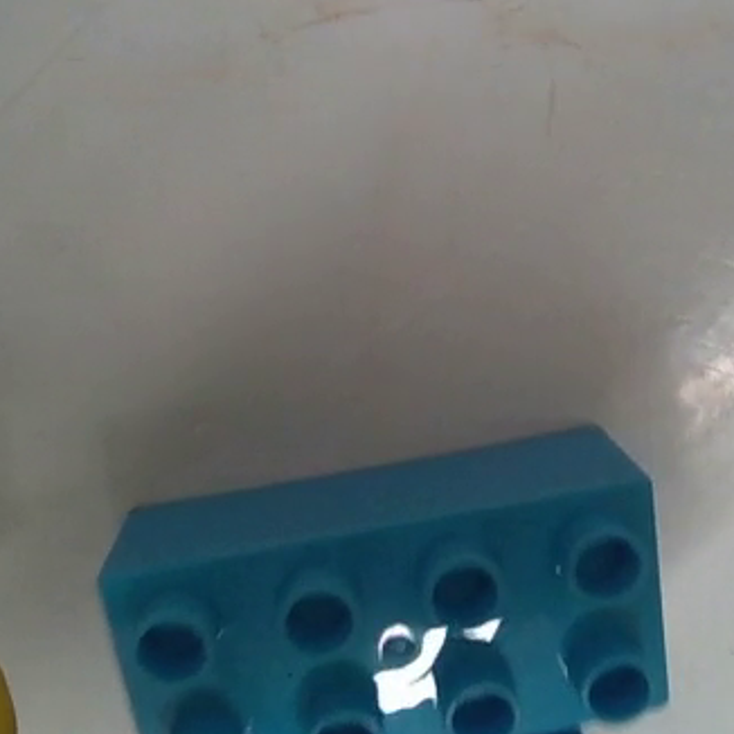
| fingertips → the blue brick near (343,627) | 0.012 m. |
